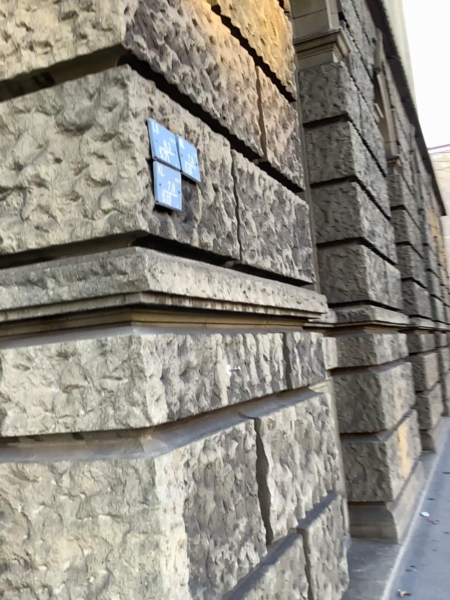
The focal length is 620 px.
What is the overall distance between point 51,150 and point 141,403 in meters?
0.75

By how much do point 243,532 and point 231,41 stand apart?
6.23ft

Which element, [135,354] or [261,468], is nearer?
[135,354]

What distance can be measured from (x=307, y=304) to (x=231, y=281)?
975mm

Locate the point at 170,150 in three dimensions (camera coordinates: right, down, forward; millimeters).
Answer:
(-161, -443, 1820)

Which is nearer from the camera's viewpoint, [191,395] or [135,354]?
[135,354]

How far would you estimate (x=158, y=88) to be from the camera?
6.05 ft

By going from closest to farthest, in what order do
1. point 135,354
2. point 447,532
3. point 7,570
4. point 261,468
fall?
point 135,354 → point 7,570 → point 261,468 → point 447,532

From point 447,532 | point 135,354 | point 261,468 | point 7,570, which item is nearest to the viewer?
point 135,354

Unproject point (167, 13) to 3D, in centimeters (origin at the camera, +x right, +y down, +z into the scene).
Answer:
(-18, -92, 196)

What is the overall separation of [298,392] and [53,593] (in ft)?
4.86

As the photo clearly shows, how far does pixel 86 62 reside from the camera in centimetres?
173

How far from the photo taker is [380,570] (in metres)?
4.04

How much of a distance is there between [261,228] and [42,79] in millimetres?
1088

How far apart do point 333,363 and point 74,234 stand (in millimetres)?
3335

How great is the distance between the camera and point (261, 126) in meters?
2.81

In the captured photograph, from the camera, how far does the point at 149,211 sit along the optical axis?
1684mm

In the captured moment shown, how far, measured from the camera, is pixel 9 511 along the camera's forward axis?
170cm

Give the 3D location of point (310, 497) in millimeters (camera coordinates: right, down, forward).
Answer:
(372, 856, 2723)

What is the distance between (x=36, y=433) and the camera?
66.3 inches

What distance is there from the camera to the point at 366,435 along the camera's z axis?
4.77 m

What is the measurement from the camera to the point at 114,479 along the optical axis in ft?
5.15
